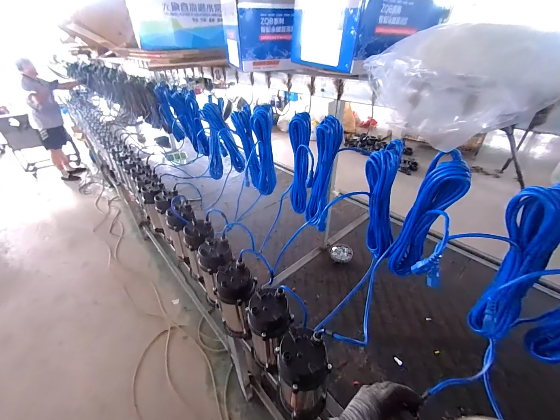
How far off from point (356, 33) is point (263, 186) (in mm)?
622

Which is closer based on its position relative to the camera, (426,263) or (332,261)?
(426,263)

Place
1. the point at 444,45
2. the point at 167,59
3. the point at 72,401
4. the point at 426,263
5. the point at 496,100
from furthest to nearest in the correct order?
the point at 72,401 > the point at 167,59 > the point at 426,263 > the point at 444,45 > the point at 496,100

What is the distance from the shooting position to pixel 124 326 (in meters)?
1.711

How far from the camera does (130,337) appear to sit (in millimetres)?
1631

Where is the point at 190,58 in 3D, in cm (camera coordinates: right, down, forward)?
(-36.3, -61.0, 98.3)

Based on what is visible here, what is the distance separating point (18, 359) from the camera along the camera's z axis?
1577mm

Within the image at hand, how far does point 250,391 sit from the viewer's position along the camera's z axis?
1.314m

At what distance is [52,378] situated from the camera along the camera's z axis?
1580mm

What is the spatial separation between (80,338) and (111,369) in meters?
0.436

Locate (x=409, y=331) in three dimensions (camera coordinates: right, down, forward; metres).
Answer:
(0.471, 0.439, 0.883)

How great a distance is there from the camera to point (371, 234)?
730 millimetres

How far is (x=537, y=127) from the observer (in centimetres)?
41.6

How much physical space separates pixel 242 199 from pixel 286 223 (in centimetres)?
40.5

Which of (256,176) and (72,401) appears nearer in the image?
(256,176)

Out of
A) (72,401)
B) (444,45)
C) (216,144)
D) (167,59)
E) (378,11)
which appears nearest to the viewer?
(444,45)

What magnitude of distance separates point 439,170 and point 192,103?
3.828 feet

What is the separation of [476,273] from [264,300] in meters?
0.958

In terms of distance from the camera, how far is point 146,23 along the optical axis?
3.396ft

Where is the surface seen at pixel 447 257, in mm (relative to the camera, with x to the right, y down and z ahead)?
(750, 212, 1092)

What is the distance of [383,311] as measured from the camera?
0.934m

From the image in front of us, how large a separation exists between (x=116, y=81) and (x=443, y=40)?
100.17 inches

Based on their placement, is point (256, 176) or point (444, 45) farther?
point (256, 176)
